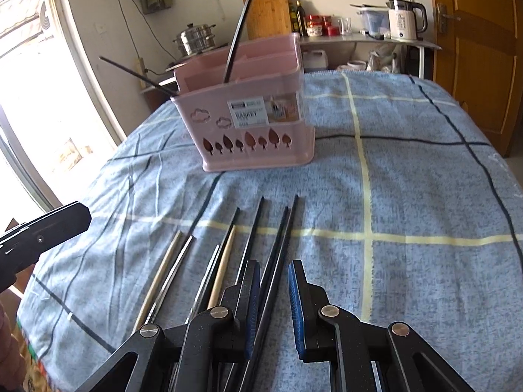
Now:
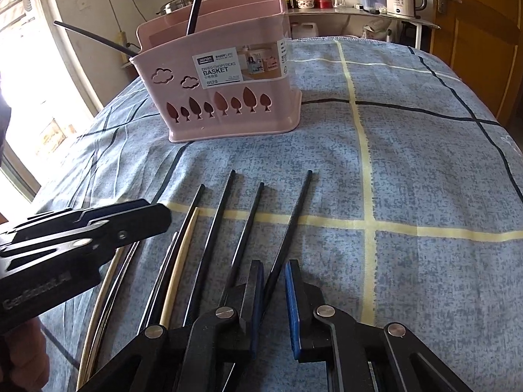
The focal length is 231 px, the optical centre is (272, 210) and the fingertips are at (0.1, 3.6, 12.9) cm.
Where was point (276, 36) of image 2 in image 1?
[295, 88]
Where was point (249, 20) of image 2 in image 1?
[274, 76]
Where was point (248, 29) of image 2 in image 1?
[273, 82]
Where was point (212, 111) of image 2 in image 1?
[242, 146]
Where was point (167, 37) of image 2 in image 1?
[201, 81]
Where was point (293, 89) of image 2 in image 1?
[308, 126]
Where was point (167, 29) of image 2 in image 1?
[200, 73]
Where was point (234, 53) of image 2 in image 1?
[262, 101]
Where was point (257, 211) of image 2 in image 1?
[283, 228]
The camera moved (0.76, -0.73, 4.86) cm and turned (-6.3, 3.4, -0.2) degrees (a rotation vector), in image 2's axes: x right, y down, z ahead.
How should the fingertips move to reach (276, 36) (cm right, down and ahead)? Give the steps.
Match in image 1: (295, 88)
Lens distortion: too large to triangulate
Depth: about 13.7 cm
Right of the camera: about 0.3 cm
Down from the camera: about -13.1 cm
Offset = (right, down, depth) - fingertips = (0.3, -13.1, 13.7) - (0.1, 3.6, 12.9) = (0.2, -16.7, 0.8) cm
Would closing now pinch that exact spot? no
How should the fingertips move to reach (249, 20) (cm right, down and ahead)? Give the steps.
Match in image 1: (274, 76)
Lens distortion: too large to triangulate
Depth: about 12.3 cm
Right of the camera: about -1.6 cm
Down from the camera: about -13.7 cm
Offset = (right, down, depth) - fingertips = (-1.6, -13.7, 12.3) - (0.1, 3.6, 12.9) = (-1.7, -17.3, -0.6) cm
Would closing now pinch that exact spot? no
